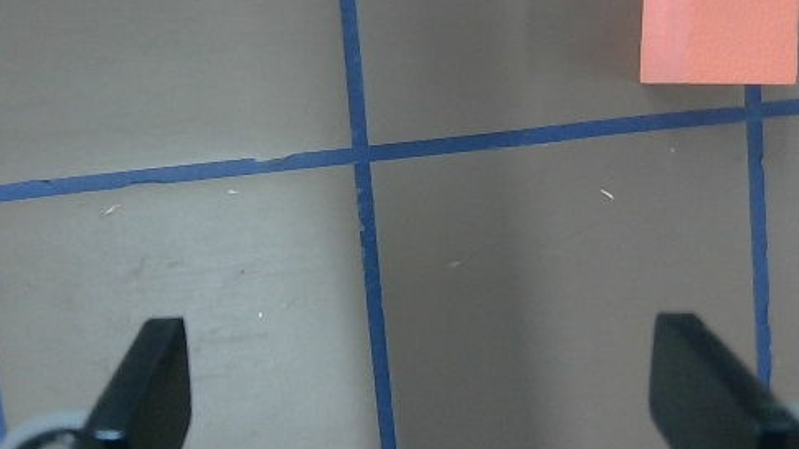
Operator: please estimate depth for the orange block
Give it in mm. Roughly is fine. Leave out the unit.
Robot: 401
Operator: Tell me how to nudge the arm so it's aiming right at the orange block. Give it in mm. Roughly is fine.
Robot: 168 right; 51 up
